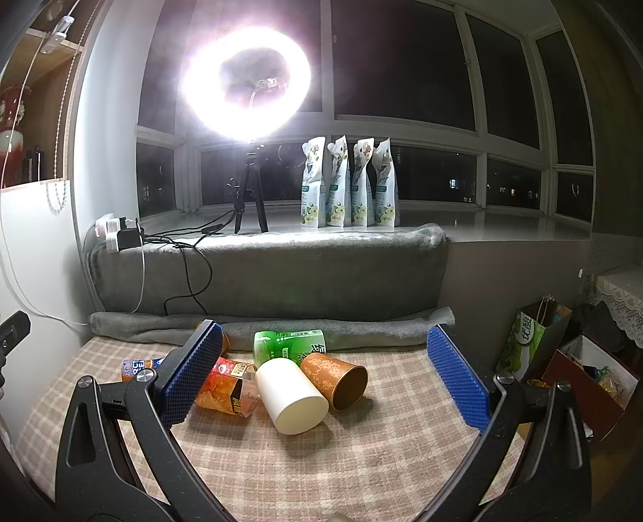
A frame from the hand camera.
Prompt: Would you say the surface at (461,64) is behind the surface at (489,275), depth-wise, from the camera's view? (yes/no)
Response: Yes

Prompt: Which is nearer to the camera, would you say: the surface at (316,270) or the surface at (428,391)?
Response: The surface at (428,391)

Prompt: How far apart, point to point, are the surface at (444,92) and the surface at (428,391)?
Response: 1.461 m

